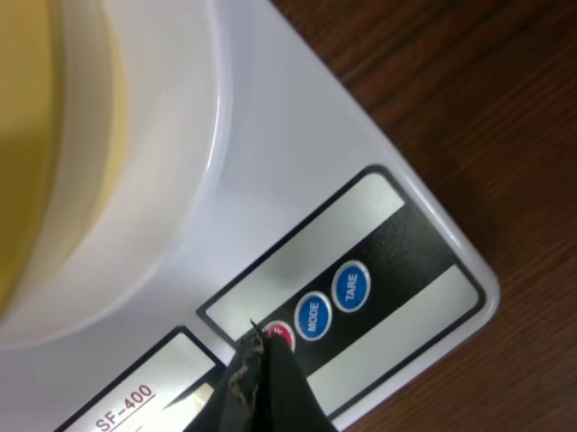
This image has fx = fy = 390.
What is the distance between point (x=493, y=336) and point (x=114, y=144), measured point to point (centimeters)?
13.3 cm.
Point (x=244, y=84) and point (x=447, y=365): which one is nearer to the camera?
Point (x=244, y=84).
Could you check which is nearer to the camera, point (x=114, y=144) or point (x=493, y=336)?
Point (x=114, y=144).
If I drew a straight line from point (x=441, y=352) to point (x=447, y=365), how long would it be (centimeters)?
1.8 cm.
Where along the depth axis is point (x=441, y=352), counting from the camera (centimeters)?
12.2 cm.
